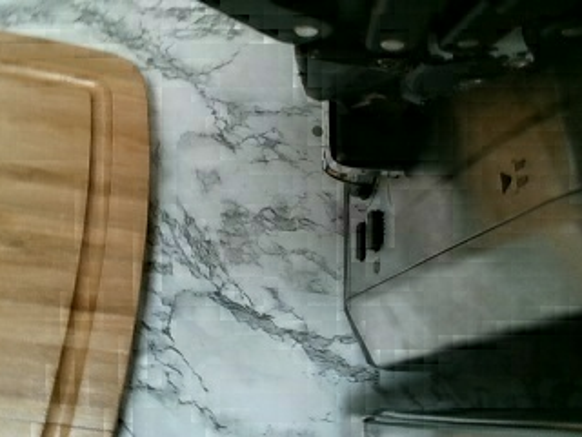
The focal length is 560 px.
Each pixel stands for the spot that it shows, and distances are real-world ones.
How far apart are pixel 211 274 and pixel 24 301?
81 mm

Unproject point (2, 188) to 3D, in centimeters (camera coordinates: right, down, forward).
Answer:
(-12.3, -1.3, 23.4)

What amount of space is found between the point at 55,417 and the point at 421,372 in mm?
161

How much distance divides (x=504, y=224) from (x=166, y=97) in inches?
7.69

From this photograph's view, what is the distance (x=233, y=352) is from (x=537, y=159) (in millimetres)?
163

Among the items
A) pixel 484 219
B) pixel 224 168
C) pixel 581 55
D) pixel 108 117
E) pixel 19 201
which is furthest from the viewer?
pixel 224 168

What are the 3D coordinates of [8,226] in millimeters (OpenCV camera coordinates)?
(-118, 3, 230)

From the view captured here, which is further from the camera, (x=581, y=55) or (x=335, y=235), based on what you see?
(x=335, y=235)

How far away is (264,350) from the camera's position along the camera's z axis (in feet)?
0.84

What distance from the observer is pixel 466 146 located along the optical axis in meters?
0.16

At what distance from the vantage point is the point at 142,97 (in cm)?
26.0

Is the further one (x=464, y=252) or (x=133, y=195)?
(x=133, y=195)

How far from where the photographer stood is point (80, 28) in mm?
286

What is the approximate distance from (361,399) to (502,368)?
0.07 m

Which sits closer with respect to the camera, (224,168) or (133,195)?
(133,195)

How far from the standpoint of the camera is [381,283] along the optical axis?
20.6 centimetres

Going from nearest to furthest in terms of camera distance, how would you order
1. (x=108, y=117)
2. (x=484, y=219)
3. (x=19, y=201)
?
(x=484, y=219) < (x=19, y=201) < (x=108, y=117)

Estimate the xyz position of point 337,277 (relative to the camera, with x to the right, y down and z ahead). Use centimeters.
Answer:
(2.2, 2.9, 27.4)

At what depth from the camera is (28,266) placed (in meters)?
0.23

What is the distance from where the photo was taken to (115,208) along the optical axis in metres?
0.24

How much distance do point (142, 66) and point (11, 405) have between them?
17.0 cm

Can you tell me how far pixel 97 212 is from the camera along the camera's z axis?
0.24 meters

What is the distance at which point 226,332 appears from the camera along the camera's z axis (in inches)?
10.02
